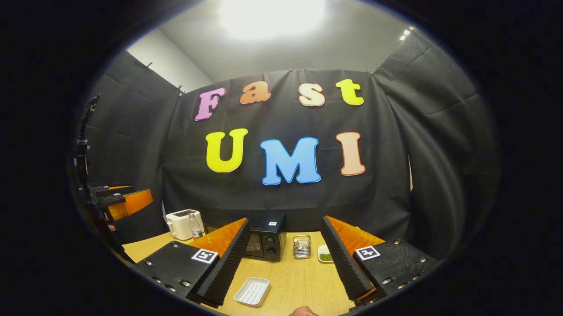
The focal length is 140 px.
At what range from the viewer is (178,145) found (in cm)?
94.4

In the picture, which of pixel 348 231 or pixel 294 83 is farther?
pixel 294 83

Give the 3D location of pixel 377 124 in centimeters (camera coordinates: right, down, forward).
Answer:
(61.0, -26.5, 73.8)

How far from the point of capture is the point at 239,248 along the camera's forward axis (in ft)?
0.314

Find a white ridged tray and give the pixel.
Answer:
[252, 291]

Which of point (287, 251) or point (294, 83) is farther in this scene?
point (294, 83)

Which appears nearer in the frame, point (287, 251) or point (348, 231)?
point (348, 231)

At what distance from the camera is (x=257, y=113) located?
889 mm

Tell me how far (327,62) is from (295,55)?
0.418 meters

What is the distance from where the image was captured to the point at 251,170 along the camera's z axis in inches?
33.03

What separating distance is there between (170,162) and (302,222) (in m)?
1.150

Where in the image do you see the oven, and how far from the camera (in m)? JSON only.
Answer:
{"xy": [264, 240], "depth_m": 0.439}

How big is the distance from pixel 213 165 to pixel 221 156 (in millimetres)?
90

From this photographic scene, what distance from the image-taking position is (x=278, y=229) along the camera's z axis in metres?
0.464

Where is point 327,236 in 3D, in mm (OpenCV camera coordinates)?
(44, 84, 115)

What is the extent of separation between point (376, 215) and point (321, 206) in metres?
0.363

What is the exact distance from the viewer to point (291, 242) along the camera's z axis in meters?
0.618

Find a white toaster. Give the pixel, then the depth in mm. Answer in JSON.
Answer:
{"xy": [184, 224], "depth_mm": 544}

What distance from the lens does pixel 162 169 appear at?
3.028 feet

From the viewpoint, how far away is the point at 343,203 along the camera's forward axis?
0.723m

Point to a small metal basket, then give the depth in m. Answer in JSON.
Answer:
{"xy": [302, 246], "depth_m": 0.474}
